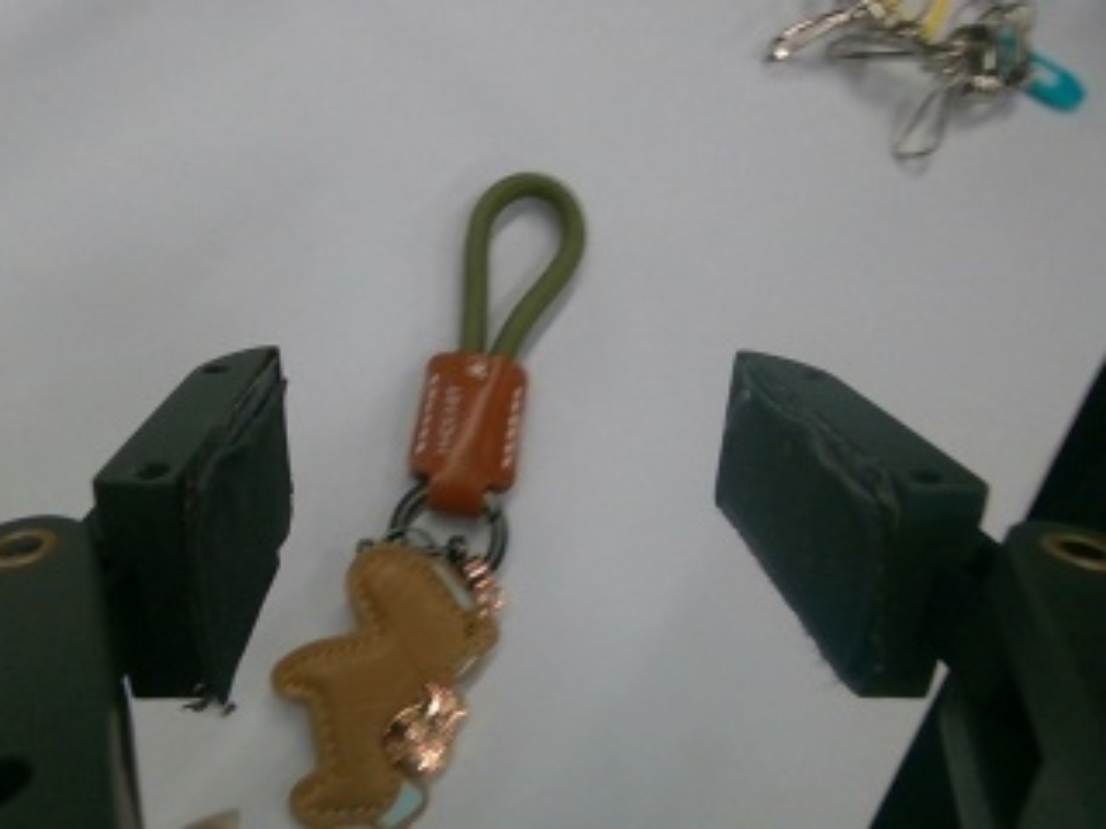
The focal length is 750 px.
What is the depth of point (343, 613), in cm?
17.0
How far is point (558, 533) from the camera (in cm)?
18.6
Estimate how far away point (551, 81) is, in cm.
24.4
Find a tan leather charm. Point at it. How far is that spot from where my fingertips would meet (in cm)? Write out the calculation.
Where the fingertips would meet: pixel (492, 382), depth ≈ 10.8 cm
Tan leather charm: pixel (371, 678), depth ≈ 15.5 cm
Ahead = object depth - fingertip depth = 15.5 - 10.8 = 4.7 cm
Right of the fingertips ≈ -2.3 cm
Down from the fingertips ≈ 5.9 cm
Total distance = √(ahead² + right² + down²) = √(4.7² + (-2.3)² + 5.9²) = 7.9 cm
